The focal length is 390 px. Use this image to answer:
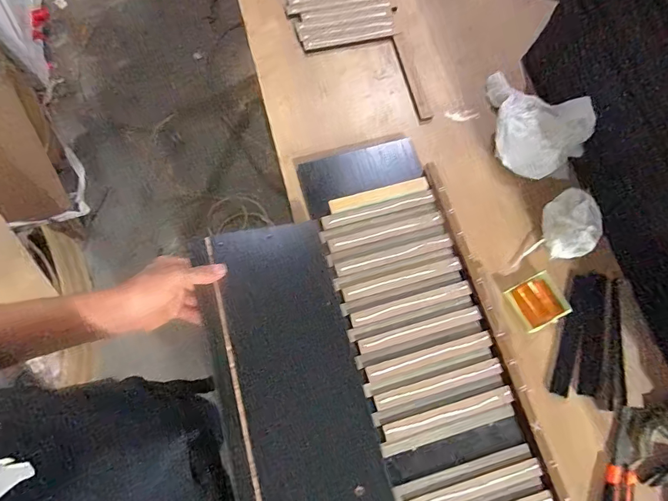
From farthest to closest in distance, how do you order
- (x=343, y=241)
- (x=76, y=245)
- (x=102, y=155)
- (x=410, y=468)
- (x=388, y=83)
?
1. (x=102, y=155)
2. (x=76, y=245)
3. (x=388, y=83)
4. (x=343, y=241)
5. (x=410, y=468)

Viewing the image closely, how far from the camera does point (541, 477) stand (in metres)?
0.487

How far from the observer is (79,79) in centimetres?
175.0

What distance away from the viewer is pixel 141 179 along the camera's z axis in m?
1.634

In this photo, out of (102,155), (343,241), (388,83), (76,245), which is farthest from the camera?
(102,155)

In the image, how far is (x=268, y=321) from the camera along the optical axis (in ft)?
1.788

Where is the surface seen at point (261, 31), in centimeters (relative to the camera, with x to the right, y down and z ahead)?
(-13.0, -39.5, 71.2)

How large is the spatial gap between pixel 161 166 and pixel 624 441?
171.1 cm

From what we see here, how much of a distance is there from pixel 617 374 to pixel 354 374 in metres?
0.358

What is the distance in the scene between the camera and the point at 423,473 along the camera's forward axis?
19.34 inches

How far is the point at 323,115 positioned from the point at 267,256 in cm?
26.9

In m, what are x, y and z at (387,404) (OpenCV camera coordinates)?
(0.069, 0.199, 0.511)

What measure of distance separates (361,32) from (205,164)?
1135 mm

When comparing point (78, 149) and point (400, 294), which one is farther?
point (78, 149)

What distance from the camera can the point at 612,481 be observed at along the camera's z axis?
497 mm

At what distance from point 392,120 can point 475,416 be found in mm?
462

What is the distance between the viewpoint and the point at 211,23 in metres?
1.832

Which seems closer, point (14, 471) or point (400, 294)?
point (14, 471)

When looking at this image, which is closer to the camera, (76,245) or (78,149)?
(76,245)

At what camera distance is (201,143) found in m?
1.693

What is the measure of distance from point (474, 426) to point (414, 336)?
0.441ft

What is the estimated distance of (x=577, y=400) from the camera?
1.731 ft

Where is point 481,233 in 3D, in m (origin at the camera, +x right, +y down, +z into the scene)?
(0.228, -0.026, 0.608)
